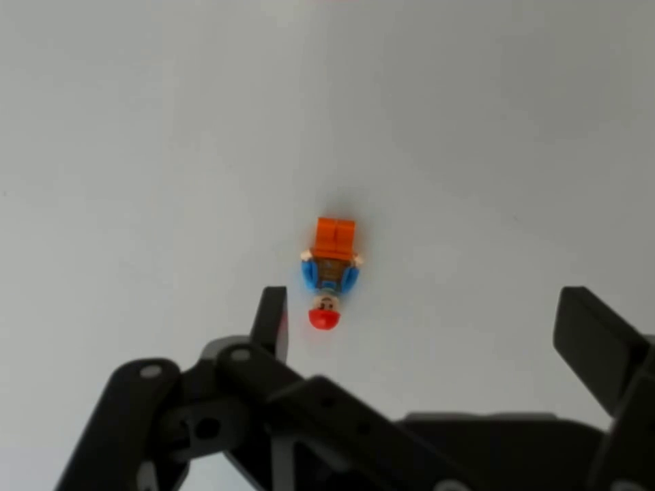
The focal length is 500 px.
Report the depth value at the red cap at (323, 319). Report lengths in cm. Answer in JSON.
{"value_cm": 19}
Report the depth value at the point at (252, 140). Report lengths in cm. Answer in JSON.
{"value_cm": 21}
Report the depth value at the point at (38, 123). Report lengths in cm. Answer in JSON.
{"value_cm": 20}
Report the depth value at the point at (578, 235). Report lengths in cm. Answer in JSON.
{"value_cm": 22}
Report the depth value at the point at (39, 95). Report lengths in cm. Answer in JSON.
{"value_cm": 20}
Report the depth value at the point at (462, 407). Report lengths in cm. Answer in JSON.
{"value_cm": 20}
